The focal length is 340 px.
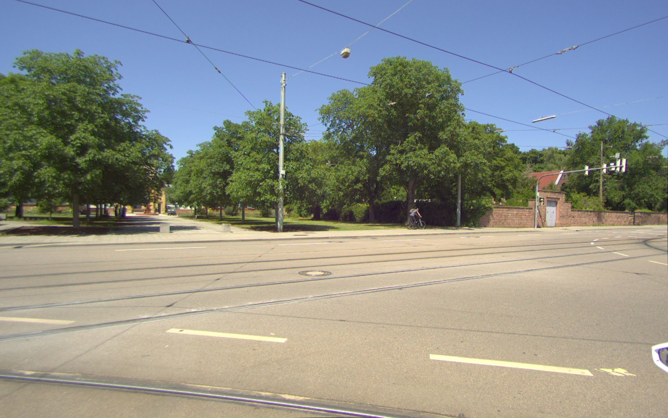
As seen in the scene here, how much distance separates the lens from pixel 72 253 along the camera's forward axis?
30.1ft

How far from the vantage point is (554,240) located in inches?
676

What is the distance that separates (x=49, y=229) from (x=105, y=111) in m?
6.05

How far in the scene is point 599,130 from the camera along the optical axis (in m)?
71.1

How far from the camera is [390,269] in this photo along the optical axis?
8010 millimetres

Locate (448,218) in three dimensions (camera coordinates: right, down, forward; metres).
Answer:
(11.02, 0.65, 33.56)

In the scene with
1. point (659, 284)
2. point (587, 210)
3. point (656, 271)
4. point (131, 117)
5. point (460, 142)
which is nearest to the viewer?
point (659, 284)

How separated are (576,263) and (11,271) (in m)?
13.4

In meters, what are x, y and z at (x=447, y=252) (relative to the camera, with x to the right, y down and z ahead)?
(3.78, 1.33, 11.69)

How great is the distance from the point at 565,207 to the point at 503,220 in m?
12.0

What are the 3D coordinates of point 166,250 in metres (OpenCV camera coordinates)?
(-5.11, 1.11, 10.27)

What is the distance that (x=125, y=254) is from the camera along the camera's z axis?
929cm

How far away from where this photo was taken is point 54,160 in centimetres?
1647

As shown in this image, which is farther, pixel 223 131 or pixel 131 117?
pixel 223 131

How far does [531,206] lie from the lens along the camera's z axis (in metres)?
36.3

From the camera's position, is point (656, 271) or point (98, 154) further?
point (98, 154)

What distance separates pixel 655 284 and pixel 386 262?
18.1 ft

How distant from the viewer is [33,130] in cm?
1611

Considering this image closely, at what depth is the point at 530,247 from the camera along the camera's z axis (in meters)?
13.6

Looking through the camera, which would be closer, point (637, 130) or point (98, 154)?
point (98, 154)

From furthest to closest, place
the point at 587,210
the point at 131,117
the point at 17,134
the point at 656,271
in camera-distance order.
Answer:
the point at 587,210 → the point at 131,117 → the point at 17,134 → the point at 656,271

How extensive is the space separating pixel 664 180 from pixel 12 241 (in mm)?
91946

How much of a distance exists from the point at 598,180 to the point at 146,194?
65608mm
